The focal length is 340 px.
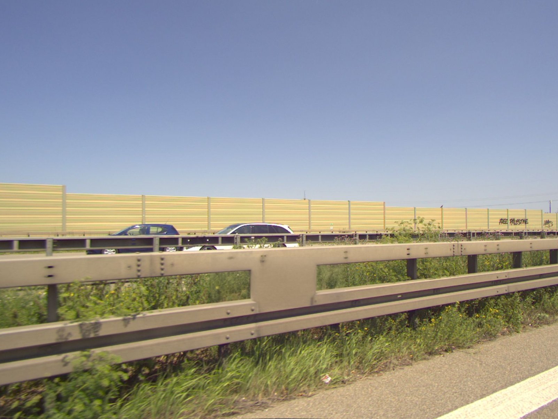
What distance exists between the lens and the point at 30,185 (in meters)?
22.6

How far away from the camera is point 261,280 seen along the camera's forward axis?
4.22 meters

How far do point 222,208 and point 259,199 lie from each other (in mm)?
3595

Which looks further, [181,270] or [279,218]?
[279,218]

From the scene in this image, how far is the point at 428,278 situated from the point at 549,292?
10.4 feet

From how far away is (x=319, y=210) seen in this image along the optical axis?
3384 cm

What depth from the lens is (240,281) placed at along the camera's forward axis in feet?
14.2

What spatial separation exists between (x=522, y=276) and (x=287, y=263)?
423 cm

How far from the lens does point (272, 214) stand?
102 feet

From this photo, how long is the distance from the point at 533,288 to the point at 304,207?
89.5 ft

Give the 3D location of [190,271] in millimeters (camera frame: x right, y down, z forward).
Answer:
(-742, 496, 2890)

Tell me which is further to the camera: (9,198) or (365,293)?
(9,198)

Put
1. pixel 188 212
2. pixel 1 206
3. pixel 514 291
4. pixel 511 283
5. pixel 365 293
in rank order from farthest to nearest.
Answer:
pixel 188 212
pixel 1 206
pixel 514 291
pixel 511 283
pixel 365 293

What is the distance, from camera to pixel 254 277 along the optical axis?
4725 millimetres

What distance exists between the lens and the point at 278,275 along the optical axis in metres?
4.28

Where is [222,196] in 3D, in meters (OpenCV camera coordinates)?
(-4.70, -1.06, 28.93)

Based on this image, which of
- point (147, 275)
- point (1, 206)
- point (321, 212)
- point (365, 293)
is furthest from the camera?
point (321, 212)

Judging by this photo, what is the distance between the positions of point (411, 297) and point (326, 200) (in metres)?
30.5

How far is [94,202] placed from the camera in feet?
79.8

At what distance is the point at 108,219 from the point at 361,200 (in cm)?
2417

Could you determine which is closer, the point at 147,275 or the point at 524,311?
the point at 147,275

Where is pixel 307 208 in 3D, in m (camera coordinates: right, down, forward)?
(2.77, -0.06, 33.15)

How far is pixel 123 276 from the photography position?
2.64m
